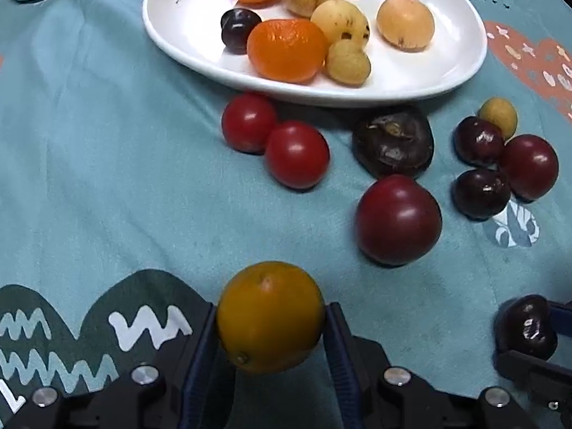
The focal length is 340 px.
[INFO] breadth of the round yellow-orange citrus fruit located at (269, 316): 35 mm
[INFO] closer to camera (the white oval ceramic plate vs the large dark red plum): the large dark red plum
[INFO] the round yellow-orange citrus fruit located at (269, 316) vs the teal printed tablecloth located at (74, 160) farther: the teal printed tablecloth
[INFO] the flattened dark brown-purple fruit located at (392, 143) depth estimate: 161 mm
